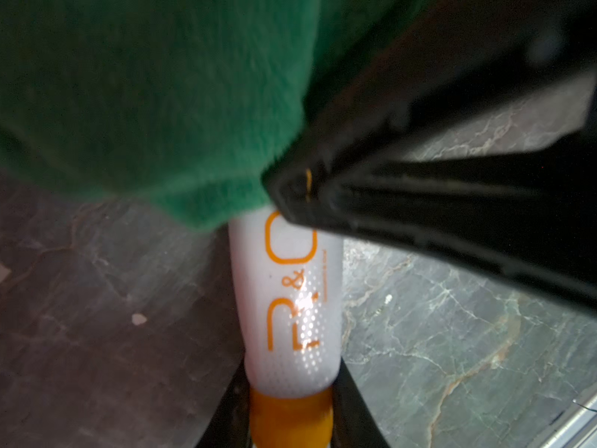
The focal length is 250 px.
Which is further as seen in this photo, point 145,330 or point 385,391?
point 385,391

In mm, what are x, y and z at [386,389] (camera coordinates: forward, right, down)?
(113, 39, 69)

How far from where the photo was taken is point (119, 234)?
0.269 feet

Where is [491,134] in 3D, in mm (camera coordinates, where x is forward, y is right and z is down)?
(109, 81, -35)

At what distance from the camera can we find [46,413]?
8.4 centimetres

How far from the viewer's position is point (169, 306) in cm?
8.8

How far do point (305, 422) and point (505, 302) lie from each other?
0.111 m

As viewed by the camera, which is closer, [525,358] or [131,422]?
[131,422]

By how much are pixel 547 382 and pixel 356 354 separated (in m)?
0.111

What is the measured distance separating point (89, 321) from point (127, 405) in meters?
0.032

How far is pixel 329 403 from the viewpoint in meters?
0.069

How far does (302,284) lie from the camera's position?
67mm

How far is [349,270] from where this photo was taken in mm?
102

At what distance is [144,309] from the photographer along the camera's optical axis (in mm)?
87

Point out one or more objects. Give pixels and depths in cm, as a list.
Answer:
- toothpaste tube (286, 310): 6.6 cm
- counter (458, 329): 11.8 cm

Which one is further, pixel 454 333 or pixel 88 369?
pixel 454 333

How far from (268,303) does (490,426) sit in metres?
0.143

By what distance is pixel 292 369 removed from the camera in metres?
0.067
